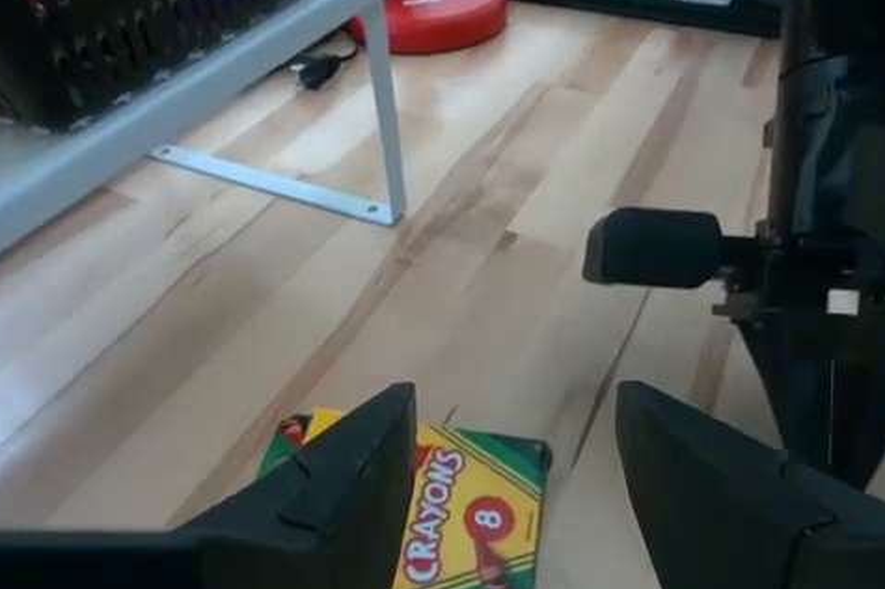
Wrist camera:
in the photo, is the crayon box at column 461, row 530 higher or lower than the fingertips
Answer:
lower
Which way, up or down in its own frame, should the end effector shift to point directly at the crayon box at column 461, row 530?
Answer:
down
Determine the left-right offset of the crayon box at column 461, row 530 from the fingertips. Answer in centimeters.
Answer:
left by 1.2 centimeters
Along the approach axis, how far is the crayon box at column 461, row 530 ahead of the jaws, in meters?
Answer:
0.077 meters
